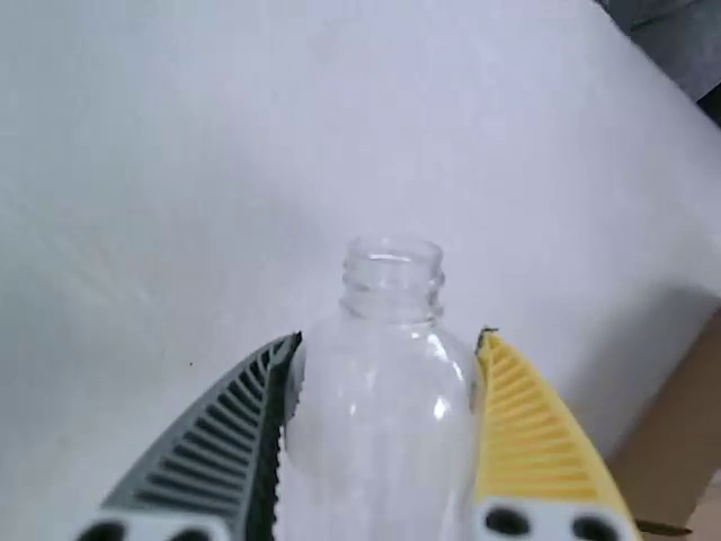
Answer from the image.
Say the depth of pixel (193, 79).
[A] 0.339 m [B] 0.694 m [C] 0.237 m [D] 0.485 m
C
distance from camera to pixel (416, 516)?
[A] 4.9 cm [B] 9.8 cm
B
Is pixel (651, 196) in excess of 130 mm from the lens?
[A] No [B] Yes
B
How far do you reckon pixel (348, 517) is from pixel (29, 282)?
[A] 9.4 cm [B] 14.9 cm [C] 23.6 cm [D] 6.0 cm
B
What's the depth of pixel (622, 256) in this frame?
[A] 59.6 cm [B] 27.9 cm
B
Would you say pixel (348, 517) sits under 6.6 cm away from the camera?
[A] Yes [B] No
B
